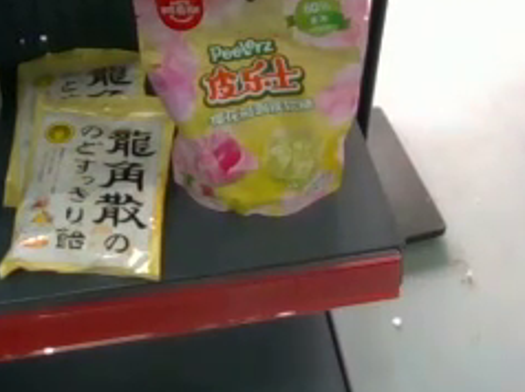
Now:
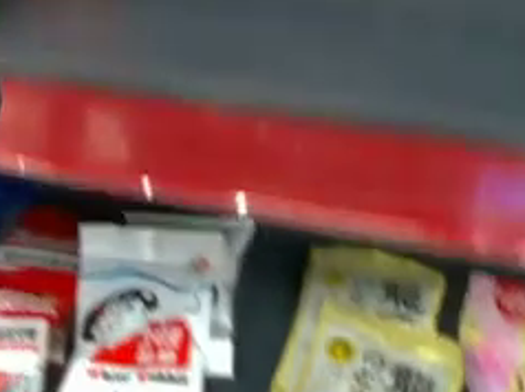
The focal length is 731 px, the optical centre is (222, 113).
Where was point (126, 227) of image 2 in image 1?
out of view
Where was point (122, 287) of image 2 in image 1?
out of view
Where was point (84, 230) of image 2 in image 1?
out of view
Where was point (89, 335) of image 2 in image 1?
out of view
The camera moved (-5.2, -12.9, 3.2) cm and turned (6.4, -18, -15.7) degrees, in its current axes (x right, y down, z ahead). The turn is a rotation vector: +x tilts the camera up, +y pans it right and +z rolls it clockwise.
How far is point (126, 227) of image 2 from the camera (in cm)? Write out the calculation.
Same point in image 1: out of view, so can't triangulate
Estimated depth ≈ 71.6 cm
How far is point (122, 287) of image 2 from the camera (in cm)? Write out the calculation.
Same point in image 1: out of view, so can't triangulate
Estimated depth ≈ 68.7 cm
